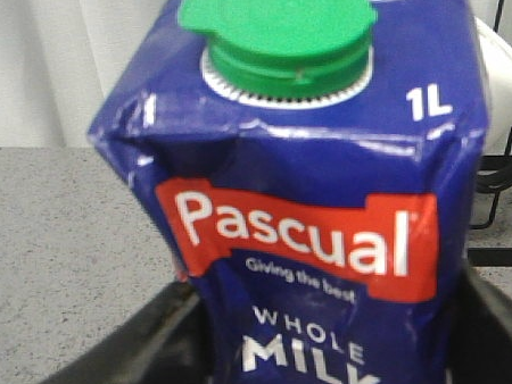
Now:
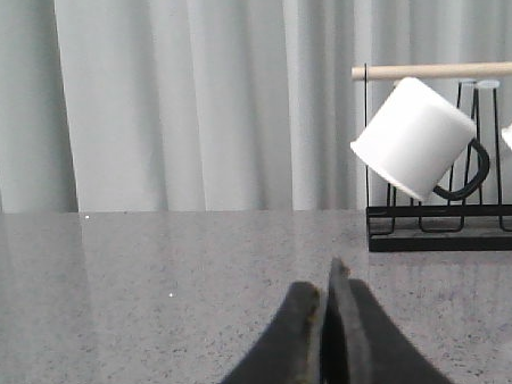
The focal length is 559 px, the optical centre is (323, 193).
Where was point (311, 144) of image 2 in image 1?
hidden
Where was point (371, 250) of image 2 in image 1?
hidden
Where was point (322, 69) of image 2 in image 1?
out of view
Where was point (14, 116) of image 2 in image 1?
out of view
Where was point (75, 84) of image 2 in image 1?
out of view
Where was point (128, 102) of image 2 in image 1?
out of view
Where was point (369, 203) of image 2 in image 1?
hidden
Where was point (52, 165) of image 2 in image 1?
out of view
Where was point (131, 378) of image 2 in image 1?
out of view
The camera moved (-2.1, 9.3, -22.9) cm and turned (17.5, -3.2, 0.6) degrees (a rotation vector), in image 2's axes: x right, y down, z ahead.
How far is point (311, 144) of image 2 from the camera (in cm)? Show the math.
In image 1: hidden, so can't triangulate
Depth by eye ≈ 71.6 cm
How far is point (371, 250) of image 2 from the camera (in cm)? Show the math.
In image 1: hidden, so can't triangulate
Depth by eye ≈ 56.5 cm
